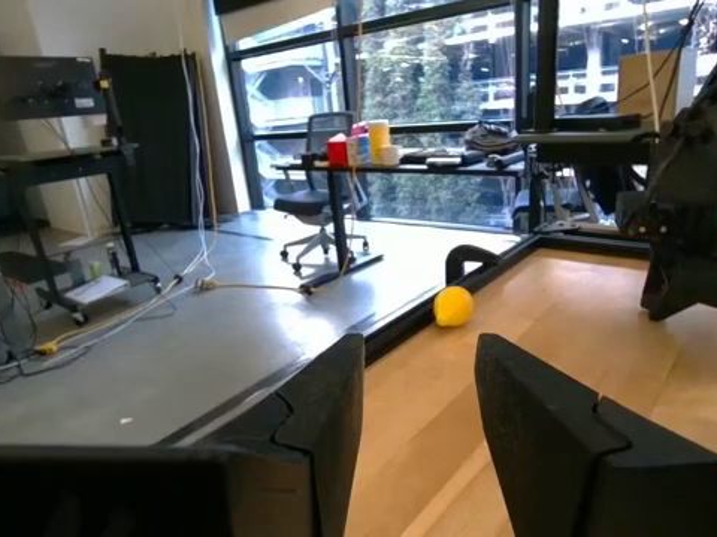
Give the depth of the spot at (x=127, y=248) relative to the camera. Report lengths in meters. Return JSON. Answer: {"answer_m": 3.022}
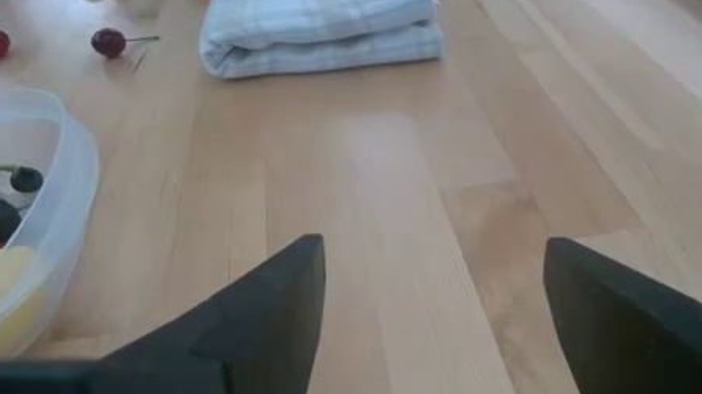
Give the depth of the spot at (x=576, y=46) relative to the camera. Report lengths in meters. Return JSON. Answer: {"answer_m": 0.376}
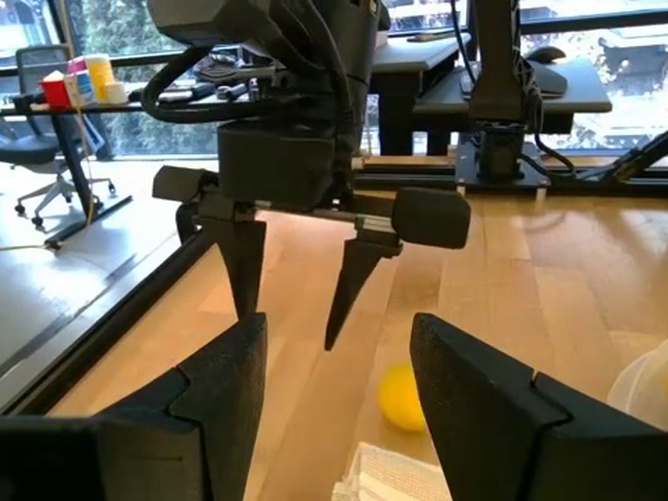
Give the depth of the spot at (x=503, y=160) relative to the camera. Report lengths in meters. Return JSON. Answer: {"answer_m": 0.661}
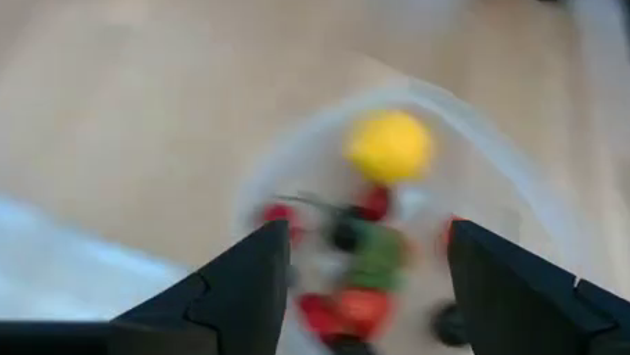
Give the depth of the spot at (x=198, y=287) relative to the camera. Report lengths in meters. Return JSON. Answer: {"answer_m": 0.071}
